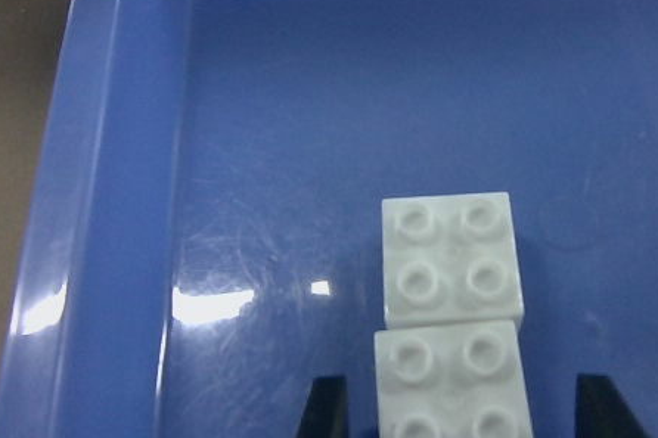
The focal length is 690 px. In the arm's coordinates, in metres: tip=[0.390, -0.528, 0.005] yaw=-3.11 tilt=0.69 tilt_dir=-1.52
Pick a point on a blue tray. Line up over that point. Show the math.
Blue tray: pixel (602, 18)
Going straight down, the gripper lands at: (460, 413)
Gap right in the picture ≈ 0.054 m
Gap up in the picture ≈ 0.126 m
Picture right, in the arm's axes = (cos(yaw), sin(yaw)) = (cos(-3.11), sin(-3.11)) = (-1.000, -0.032)
Picture up, in the arm's axes = (-sin(yaw), cos(yaw)) = (0.032, -1.000)
Move = gap right × picture right + gap up × picture up = 0.054 × (-1.000, -0.032) + 0.126 × (0.032, -1.000) = (-0.050, -0.128) m
Goal = tip + move = (0.390, -0.528) + (-0.050, -0.128) = (0.340, -0.656) m
Length of the move = √((-0.050)² + (-0.128)²) = 0.137 m
Lined up already (within 0.02 m)? 0.137 ≥ 0.02, so no
